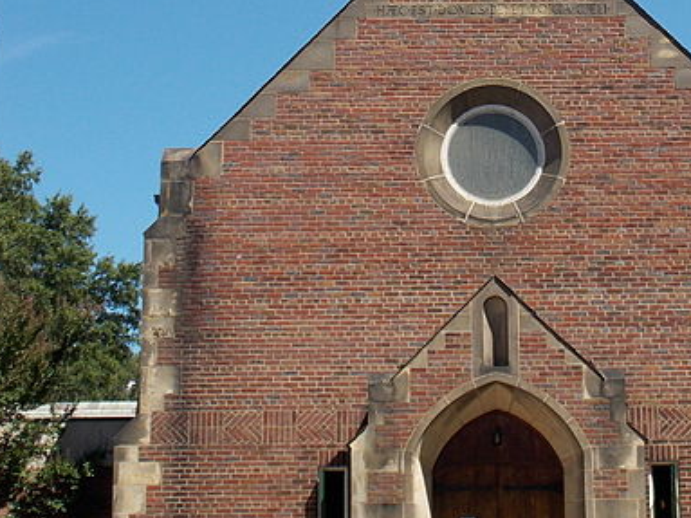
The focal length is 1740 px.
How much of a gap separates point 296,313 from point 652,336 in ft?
14.5

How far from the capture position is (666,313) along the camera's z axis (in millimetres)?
21449

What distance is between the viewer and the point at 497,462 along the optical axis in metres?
21.4

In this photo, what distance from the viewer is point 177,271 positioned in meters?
21.9

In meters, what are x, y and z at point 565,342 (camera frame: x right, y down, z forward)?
(2.56, 0.97, 20.22)

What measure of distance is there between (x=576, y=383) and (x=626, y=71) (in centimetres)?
459

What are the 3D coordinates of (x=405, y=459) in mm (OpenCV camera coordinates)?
(678, 2268, 19830)

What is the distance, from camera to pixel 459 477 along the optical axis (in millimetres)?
21384

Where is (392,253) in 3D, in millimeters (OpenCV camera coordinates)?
(588, -68, 21854)

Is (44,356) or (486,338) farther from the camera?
(44,356)

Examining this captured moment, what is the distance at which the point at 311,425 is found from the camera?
21499mm

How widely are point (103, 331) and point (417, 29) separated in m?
35.6

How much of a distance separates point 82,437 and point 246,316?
459 centimetres

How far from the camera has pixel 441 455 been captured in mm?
21393

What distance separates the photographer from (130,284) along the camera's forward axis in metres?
59.1

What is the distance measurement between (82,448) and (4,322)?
6.90ft

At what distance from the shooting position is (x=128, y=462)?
21.5 meters

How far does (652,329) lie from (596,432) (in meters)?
2.21

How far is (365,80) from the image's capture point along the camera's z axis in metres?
22.4
